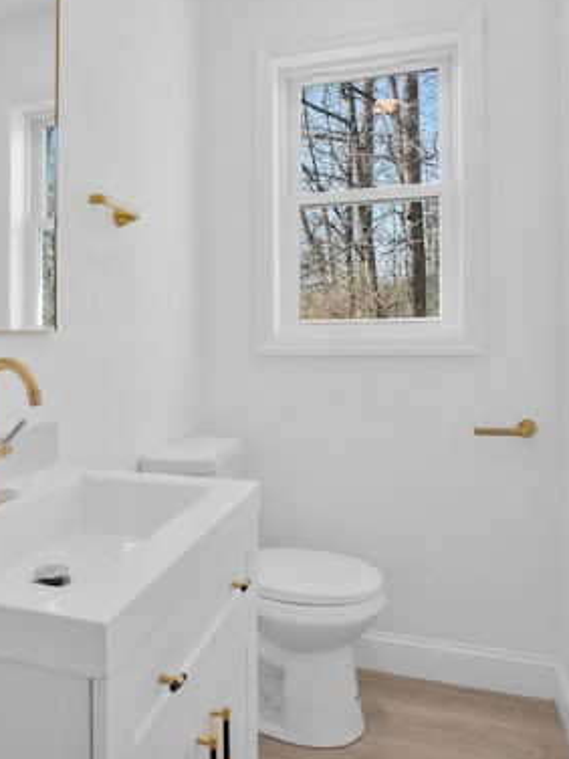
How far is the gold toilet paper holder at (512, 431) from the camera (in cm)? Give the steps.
Opposite edges: (473, 428), (537, 428)
Physical size: about 20.6 cm
Apparent size = 537 - 473 = 64 px
Focal length: about 630 px
Depth = focal length * physical size / apparent size = 630 * 20.6 / 64 = 202.8 cm
